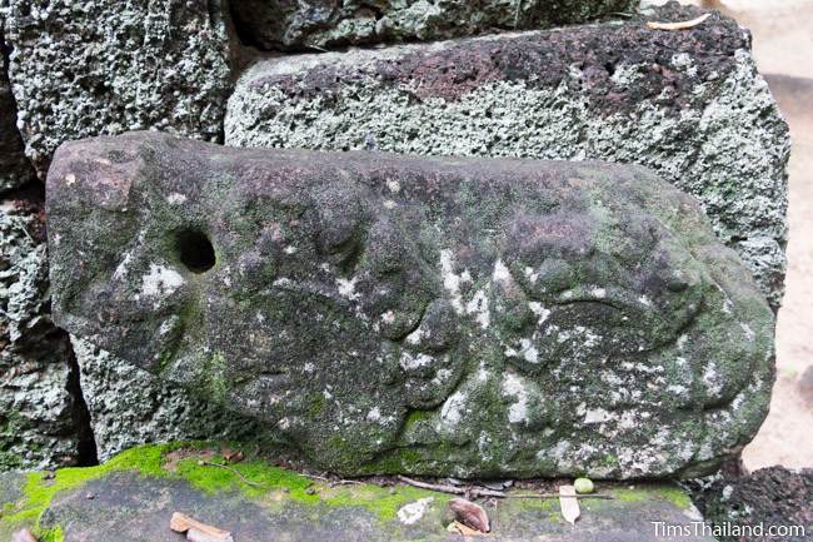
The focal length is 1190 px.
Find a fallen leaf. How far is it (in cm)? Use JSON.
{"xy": [678, 24], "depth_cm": 133.1}
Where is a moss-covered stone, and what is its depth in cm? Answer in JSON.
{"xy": [418, 303], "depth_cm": 113.7}
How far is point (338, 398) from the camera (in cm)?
115.1
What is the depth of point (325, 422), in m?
1.158
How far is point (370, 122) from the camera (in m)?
1.304
